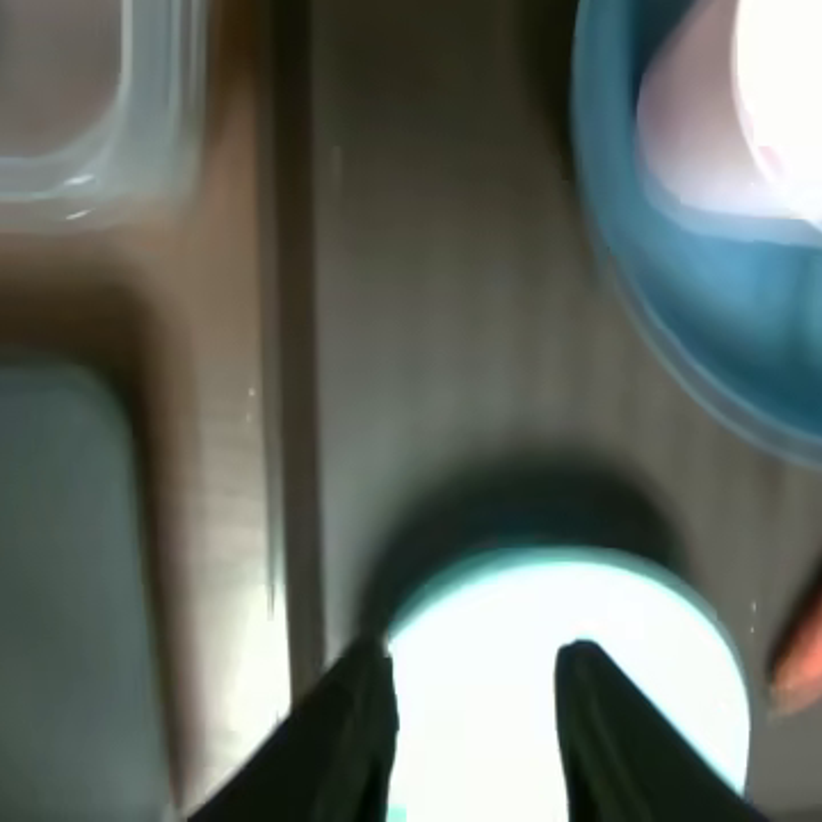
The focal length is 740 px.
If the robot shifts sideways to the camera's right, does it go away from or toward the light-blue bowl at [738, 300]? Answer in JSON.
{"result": "toward"}
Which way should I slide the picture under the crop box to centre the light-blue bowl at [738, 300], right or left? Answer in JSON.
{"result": "left"}
